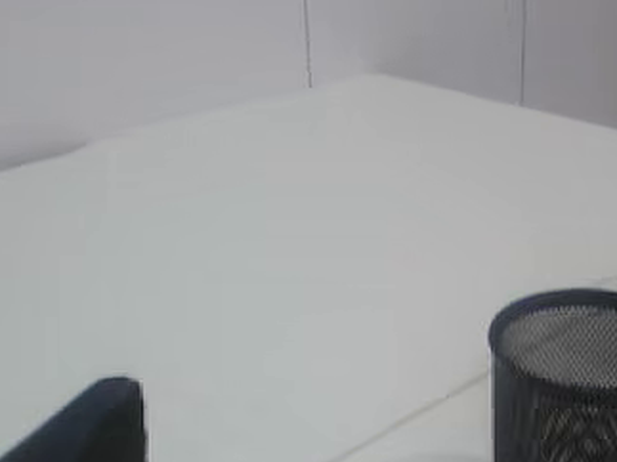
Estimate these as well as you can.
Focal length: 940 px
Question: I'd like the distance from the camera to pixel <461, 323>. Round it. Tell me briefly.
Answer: The depth of pixel <461, 323> is 59 centimeters.

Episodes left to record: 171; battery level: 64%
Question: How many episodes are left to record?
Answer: 171 episodes

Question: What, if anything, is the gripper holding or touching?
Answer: Nothing that can be seen

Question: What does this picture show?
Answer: A mostly bare white surface with a black mesh cup at the lower right and a blurry dark shape at the lower left.

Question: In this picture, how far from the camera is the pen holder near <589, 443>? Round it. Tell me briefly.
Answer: Seen from the camera, the pen holder near <589, 443> lies at a depth of 35 centimeters.

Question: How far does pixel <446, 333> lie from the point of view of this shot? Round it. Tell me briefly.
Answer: In this image, the depth of pixel <446, 333> is roughly 59 centimeters.

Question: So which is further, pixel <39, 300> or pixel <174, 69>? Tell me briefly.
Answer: Of pixel <39, 300> and pixel <174, 69>, the one sitting further away is pixel <174, 69>.

